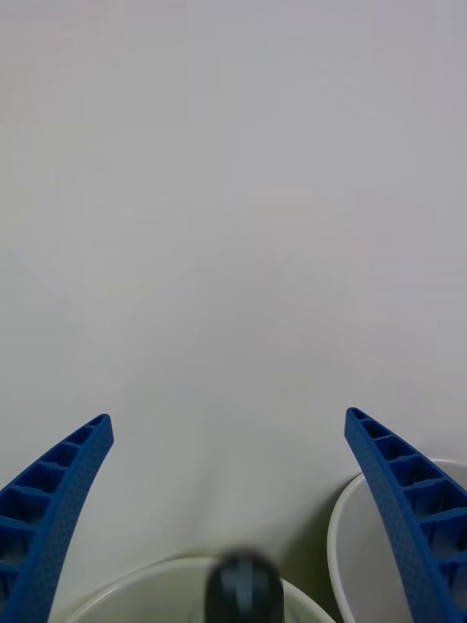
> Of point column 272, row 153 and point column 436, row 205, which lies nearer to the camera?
point column 272, row 153
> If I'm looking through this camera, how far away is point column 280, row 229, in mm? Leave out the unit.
210
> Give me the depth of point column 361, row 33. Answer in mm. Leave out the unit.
188
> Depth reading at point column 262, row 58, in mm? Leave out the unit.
173
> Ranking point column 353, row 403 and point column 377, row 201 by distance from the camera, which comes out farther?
point column 353, row 403
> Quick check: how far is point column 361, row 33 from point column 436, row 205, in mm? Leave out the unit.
119
